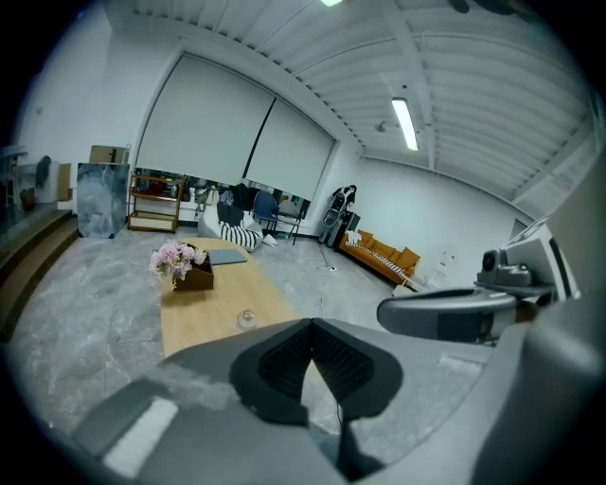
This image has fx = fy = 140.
- the point at column 240, row 277 camera depth (feet): 2
- estimated 3D distance, the point at column 267, row 240 to the small jar located at column 247, row 319 (feet): 7
- farther item, the point at column 384, row 241 vs the small jar located at column 247, row 319: point at column 384, row 241
- real distance the point at column 407, row 230 to the point at column 358, row 201 (feet): 5
